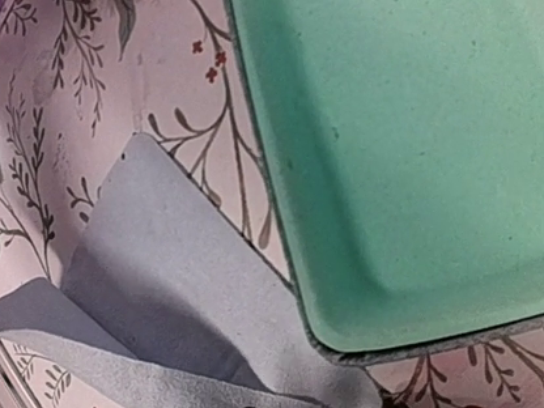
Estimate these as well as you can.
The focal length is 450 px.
[request] Is point (242, 302) or point (480, 396) the nearer one? Answer in a sentence.
[reply] In this photo, of point (242, 302) and point (480, 396), the one closer to the camera is point (480, 396).
[request] Work out how far point (532, 71) is from the camera's viewpoint. Answer in a sentence.
[reply] The camera sees point (532, 71) at a depth of 7.4 cm.
[request] If I'm looking through this camera, how far away is point (75, 344)? Answer in a sentence.
[reply] The distance between the lens and point (75, 344) is 14.1 cm.
[request] As seen in the photo, which lies farther from the camera: point (454, 39) or point (56, 92)? Answer in a sentence.
[reply] Between point (56, 92) and point (454, 39), the one that lies farther from the camera is point (56, 92).
[request] What's the depth to point (37, 399)? Answer in a sentence.
[reply] Measured from the camera, point (37, 399) is 17.9 cm away.
[request] What's the length of the vector from point (454, 39) to point (242, 302)? Answer in a sentence.
[reply] Measured in 3D, the distance from point (454, 39) to point (242, 302) is 8.0 cm.
